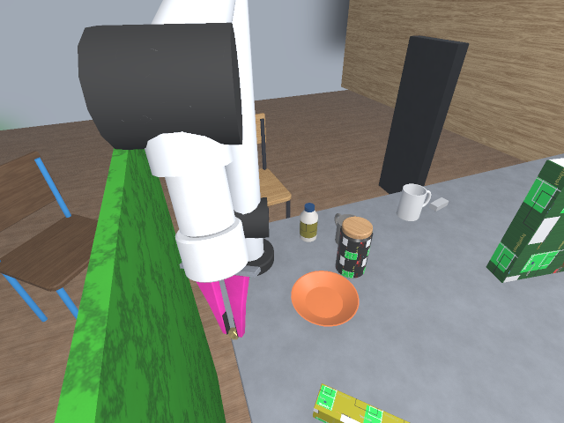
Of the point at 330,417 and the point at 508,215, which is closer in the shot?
the point at 330,417

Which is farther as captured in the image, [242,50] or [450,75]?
[450,75]

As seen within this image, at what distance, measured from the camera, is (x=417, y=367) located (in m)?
0.599

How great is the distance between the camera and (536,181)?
64.8 cm

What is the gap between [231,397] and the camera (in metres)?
1.341

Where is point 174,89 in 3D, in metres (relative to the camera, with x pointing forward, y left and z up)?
(0.224, 0.081, 0.092)

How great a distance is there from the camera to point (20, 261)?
55.35 inches

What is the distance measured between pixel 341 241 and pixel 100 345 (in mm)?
608

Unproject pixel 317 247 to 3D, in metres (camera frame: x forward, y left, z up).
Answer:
(0.884, -0.106, -0.106)

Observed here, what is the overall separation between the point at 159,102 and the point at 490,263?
2.926 feet

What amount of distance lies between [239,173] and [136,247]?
1.153ft

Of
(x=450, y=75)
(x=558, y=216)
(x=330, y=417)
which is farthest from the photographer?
(x=450, y=75)

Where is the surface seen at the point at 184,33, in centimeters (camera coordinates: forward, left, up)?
(22.7, 7.4, 13.5)

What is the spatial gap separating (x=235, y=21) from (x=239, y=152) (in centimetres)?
24.0

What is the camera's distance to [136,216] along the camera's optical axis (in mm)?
380

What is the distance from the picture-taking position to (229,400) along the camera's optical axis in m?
1.333

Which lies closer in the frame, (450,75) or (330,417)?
(330,417)

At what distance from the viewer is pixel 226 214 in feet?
0.975

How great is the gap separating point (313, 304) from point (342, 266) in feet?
0.416

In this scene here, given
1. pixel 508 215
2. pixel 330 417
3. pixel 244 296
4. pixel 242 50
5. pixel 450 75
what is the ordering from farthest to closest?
pixel 450 75, pixel 508 215, pixel 242 50, pixel 330 417, pixel 244 296

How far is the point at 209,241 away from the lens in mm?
286

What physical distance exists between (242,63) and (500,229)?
913 mm

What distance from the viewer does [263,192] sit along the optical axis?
186.2cm
